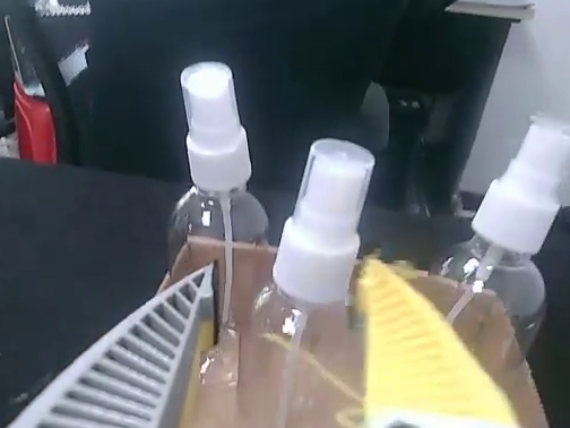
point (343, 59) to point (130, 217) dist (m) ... 0.26
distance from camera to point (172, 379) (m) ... 0.09
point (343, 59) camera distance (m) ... 0.50
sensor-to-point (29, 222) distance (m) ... 0.36
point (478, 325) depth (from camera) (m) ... 0.19
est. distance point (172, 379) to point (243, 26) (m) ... 0.43
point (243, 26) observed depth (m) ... 0.47
